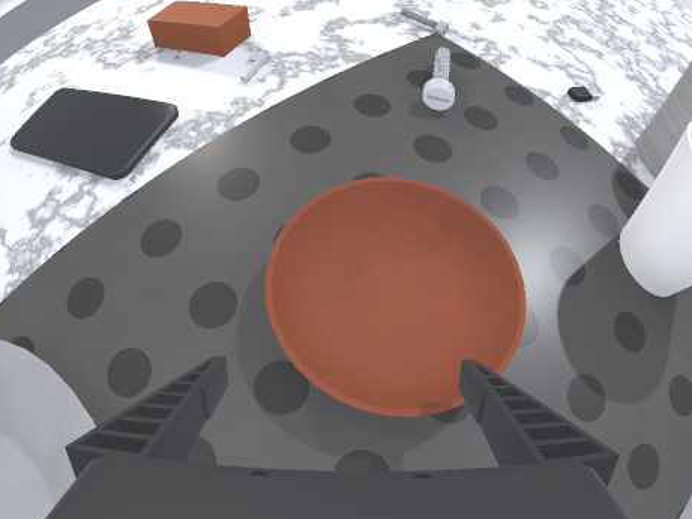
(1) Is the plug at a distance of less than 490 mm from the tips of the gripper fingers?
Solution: yep
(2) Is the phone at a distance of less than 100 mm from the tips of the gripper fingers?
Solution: nope
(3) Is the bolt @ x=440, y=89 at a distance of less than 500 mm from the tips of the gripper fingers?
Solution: yep
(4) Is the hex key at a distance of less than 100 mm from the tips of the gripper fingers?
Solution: nope
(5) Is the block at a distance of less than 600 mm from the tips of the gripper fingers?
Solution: yep
